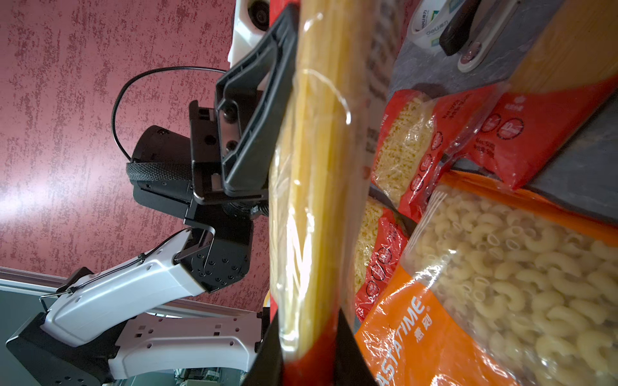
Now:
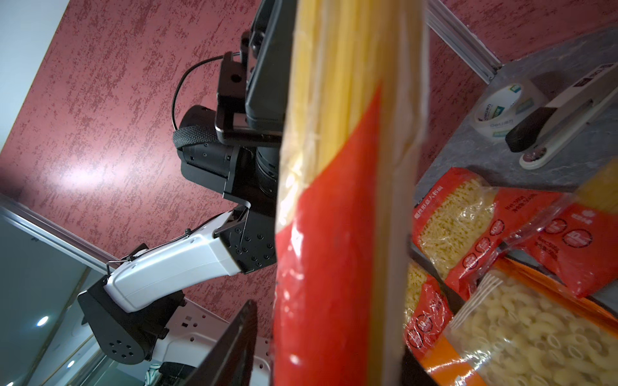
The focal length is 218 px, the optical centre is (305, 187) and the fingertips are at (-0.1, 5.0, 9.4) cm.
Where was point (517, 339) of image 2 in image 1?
[461, 247]
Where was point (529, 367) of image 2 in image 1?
[472, 270]
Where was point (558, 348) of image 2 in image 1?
[497, 245]
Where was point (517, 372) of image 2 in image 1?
[463, 278]
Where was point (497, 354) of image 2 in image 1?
[444, 266]
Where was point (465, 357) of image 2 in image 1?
[417, 278]
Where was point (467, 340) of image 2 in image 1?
[419, 261]
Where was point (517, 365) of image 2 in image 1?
[462, 272]
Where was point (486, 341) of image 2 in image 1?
[435, 257]
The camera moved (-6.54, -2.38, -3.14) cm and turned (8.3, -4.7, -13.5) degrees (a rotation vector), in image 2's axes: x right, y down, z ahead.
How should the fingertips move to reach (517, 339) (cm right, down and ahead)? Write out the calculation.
Same point in image 1: (461, 247)
Lens distortion: small
Corrected for the turn = (461, 247) rotated by (-8.3, 4.7, 13.5) degrees = (476, 331)
Disparity in x = 476 - 517 = -41 px
Pixels from centre = 476 - 305 = 171 px
Depth = (focal length * move right - pixels from centre * move ahead) / disparity = (218 * (-6.54) - 171 * (-3.14)) / (-41) = (-1425.72 - (-536.94)) / (-41) = -888.78 / (-41) = 21.7 cm
Right of the camera ~ 21.2 cm
Down from the camera ~ 14.2 cm
Offset = (right, down, depth) - fingertips = (21.2, 14.2, 21.7) - (-0.1, 5.0, 9.4) = (21.3, 9.2, 12.3) cm
Is that point where the fingertips would close? no
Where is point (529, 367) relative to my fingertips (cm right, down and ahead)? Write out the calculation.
Same point in image 1: (472, 270)
Lens distortion: small
Corrected for the turn = (472, 270) rotated by (-8.3, 4.7, 13.5) degrees = (486, 362)
Disparity in x = 486 - 529 = -43 px
Pixels from centre = 486 - 305 = 181 px
Depth = (focal length * move right - pixels from centre * move ahead) / disparity = (218 * (-6.54) - 181 * (-3.14)) / (-43) = (-1425.72 - (-568.34)) / (-43) = -857.38 / (-43) = 19.9 cm
Right of the camera ~ 20.6 cm
Down from the camera ~ 15.4 cm
Offset = (right, down, depth) - fingertips = (20.6, 15.4, 19.9) - (-0.1, 5.0, 9.4) = (20.7, 10.4, 10.5) cm
Is that point where the fingertips would close? no
